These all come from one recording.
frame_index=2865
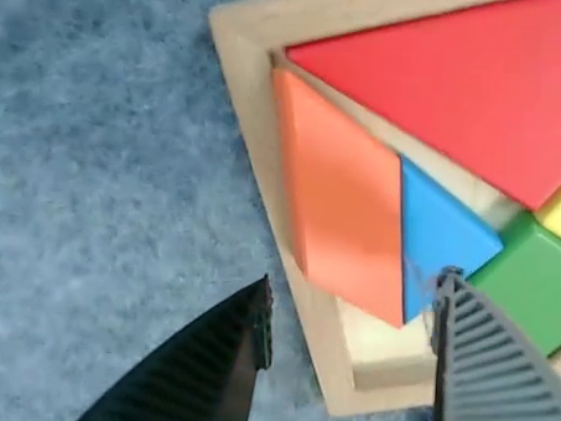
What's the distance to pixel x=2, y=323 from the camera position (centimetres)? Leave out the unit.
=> 17
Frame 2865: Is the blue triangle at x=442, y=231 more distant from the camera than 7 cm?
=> Yes.
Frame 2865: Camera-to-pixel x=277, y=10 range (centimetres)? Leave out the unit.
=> 11
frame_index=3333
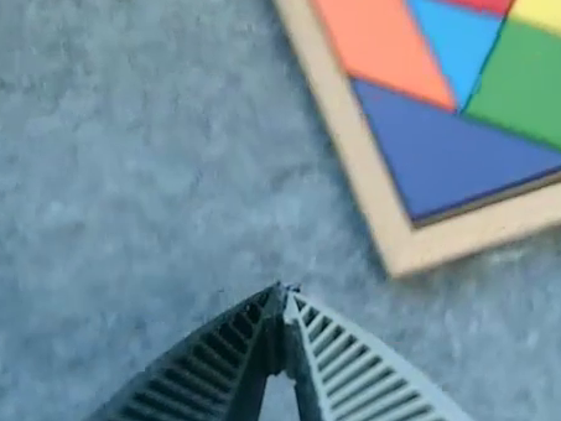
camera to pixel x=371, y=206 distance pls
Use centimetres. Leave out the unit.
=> 15
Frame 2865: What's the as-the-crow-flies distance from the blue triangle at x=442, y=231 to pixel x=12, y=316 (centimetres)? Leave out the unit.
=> 12
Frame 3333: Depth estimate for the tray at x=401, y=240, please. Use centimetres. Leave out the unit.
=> 15
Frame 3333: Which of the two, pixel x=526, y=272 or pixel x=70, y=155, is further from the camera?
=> pixel x=70, y=155
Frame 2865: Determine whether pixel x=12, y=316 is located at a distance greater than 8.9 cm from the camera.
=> Yes.
